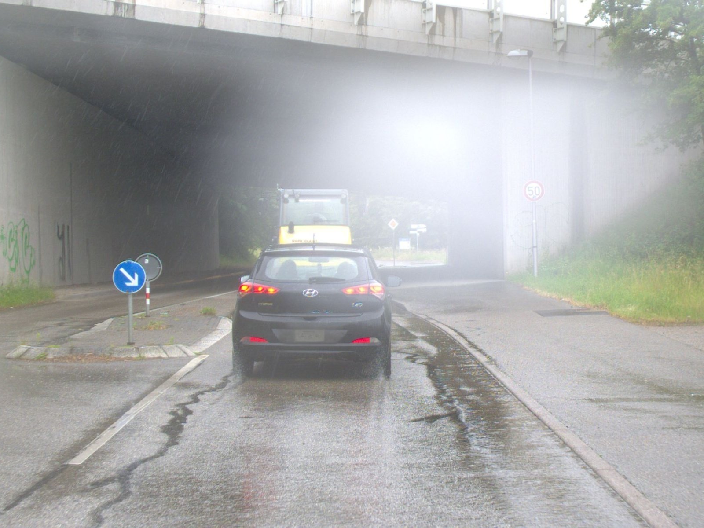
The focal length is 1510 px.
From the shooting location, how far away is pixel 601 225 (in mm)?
48932

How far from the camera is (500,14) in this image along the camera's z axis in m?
45.9

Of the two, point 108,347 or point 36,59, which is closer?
point 108,347

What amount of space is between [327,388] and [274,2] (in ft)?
91.0

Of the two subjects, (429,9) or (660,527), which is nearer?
(660,527)

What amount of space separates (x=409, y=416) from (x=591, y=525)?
15.9 ft

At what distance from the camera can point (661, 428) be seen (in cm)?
1176

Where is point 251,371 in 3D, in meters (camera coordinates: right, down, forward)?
(-1.04, 1.11, 15.64)

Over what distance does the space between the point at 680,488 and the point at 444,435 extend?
2806 mm

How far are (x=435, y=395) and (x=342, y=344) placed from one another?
1266 millimetres

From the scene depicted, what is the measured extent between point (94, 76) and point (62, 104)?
267 cm

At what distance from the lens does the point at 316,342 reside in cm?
1560

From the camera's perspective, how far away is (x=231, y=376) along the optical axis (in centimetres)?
1636

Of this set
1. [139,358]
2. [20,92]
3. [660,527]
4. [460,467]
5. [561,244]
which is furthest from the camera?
[561,244]

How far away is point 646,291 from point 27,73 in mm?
19653

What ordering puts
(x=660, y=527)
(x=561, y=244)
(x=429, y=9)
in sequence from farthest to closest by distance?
(x=561, y=244) → (x=429, y=9) → (x=660, y=527)

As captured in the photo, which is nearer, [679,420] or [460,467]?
[460,467]

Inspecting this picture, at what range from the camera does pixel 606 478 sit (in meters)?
9.60

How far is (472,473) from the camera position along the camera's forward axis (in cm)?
979

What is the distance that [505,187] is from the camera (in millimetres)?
53320

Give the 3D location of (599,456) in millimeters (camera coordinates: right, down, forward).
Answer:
(1718, 1324, 10473)

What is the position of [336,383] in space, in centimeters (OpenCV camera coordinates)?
(-16, 122, 1555)

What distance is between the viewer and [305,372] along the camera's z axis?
15.6 m
